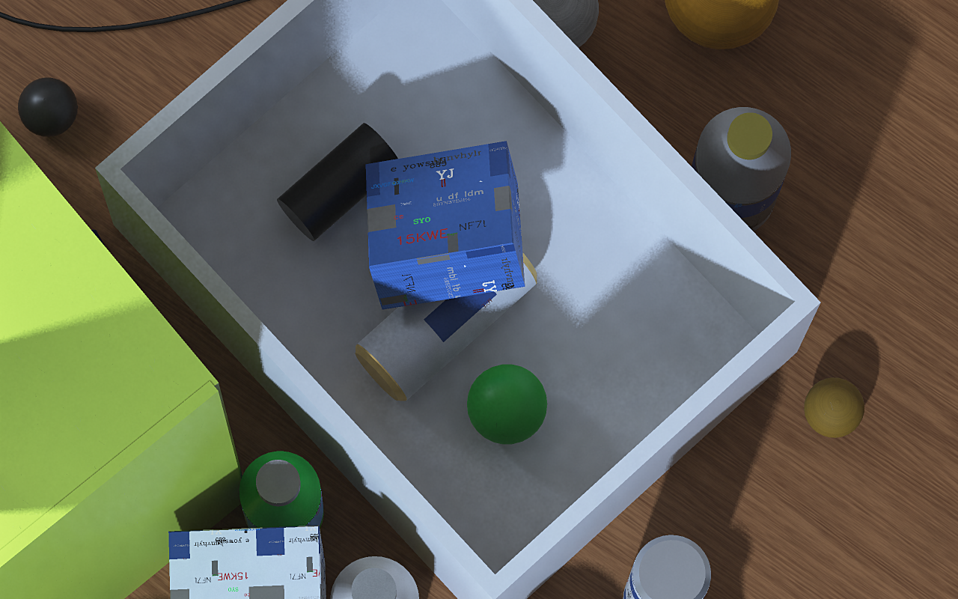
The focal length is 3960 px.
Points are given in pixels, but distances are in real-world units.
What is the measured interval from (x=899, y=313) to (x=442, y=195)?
34.7cm

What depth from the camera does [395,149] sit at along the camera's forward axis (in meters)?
2.865

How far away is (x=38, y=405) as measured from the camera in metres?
2.408

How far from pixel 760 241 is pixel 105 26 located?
1.728 ft

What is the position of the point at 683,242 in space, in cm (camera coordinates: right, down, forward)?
(14.6, -4.0, 282.2)

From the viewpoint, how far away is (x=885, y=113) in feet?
9.447

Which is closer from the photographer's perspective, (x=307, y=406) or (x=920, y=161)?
(x=307, y=406)

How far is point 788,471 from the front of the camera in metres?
2.823

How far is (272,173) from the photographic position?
286.0cm

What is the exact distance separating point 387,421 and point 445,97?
243mm

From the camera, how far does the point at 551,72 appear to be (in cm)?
276.8

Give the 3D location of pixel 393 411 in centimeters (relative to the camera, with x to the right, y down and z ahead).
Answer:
(-6.1, 8.0, 282.4)

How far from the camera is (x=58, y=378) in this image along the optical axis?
2.412m

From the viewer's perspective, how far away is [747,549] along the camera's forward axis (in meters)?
2.811

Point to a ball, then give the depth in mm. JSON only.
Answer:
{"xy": [834, 407], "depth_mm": 2790}

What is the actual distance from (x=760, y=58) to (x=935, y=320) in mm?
230

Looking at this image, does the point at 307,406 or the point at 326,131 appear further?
the point at 326,131

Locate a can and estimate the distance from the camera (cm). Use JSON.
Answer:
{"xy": [431, 336], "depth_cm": 278.3}
